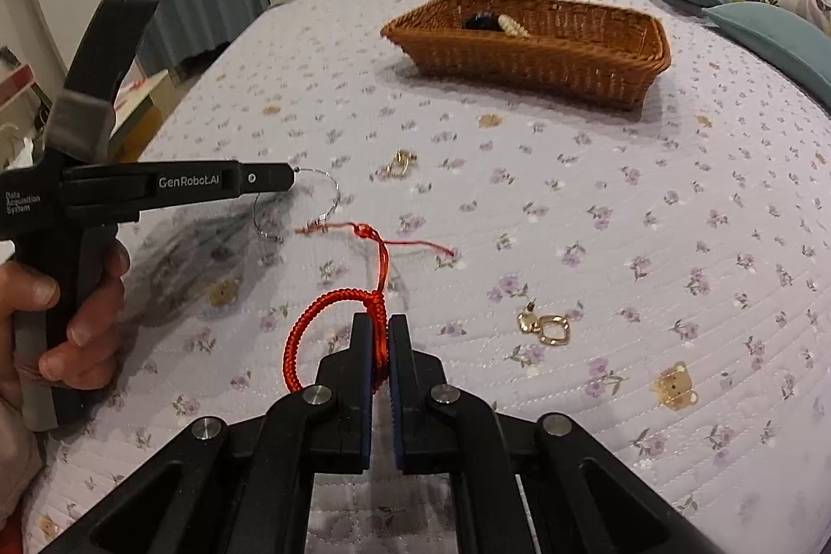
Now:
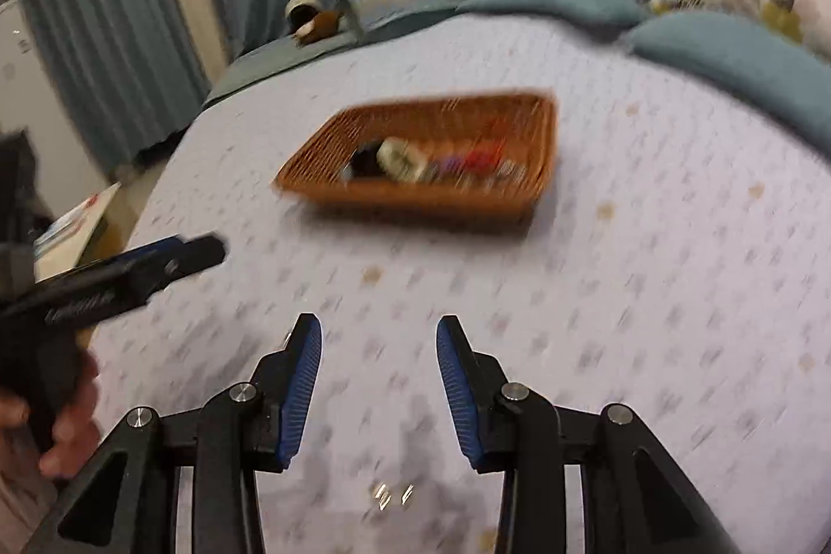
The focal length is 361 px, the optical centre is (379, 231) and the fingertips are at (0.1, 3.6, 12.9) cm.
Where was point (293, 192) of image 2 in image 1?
[395, 47]
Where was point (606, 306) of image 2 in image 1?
[721, 183]
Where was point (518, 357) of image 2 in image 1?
[656, 203]
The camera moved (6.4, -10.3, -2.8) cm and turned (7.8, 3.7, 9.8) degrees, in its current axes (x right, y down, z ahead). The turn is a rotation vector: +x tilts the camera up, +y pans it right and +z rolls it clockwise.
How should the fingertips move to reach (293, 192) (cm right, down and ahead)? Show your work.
In image 1: (395, 47)
Lens distortion: too large to triangulate
Depth by eye ≈ 36.4 cm
Right of the camera ≈ -8.9 cm
Down from the camera ≈ -4.1 cm
From the fingertips = (right, down, depth) - fingertips = (-8.9, -4.1, 36.4) - (0.1, 3.6, 12.9) = (-9.0, -7.7, 23.5) cm
Is that point where the fingertips would close? no
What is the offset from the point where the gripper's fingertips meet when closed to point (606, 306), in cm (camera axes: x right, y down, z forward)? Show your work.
In image 1: (721, 183)
Lens distortion: too large to triangulate
Depth by eye ≈ 21.8 cm
Right of the camera ≈ 16.3 cm
Down from the camera ≈ 5.3 cm
From the fingertips = (right, down, depth) - fingertips = (16.3, 5.3, 21.8) - (0.1, 3.6, 12.9) = (16.2, 1.7, 8.9) cm
Is that point where the fingertips would close? no
